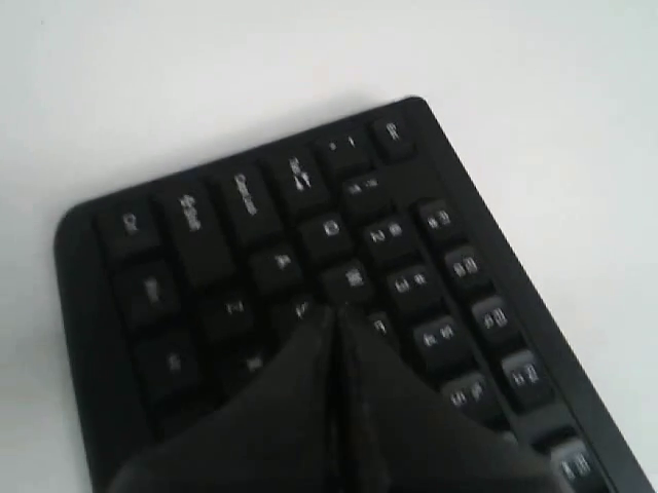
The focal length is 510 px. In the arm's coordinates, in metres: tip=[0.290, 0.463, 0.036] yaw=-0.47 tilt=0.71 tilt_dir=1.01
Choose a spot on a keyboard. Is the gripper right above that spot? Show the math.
Keyboard: at (190, 271)
Where the gripper would land: (317, 380)
Offset right in the image ≈ -0.042 m
Offset up in the image ≈ 0.031 m
Image right, in the arm's axes = (cos(yaw), sin(yaw)) = (cos(-0.47), sin(-0.47)) = (0.892, -0.453)
Image up, in the arm's axes = (-sin(yaw), cos(yaw)) = (0.453, 0.892)
Move = offset right × image right + offset up × image up = -0.042 × (0.892, -0.453) + 0.031 × (0.453, 0.892) = (-0.023, 0.047) m
Goal = tip + move = (0.290, 0.463) + (-0.023, 0.047) = (0.267, 0.510) m
Distance to move = √((-0.023)² + 0.047²) = 0.052 m
Lined up (within 0.02 m)? 0.052 ≥ 0.02, so no
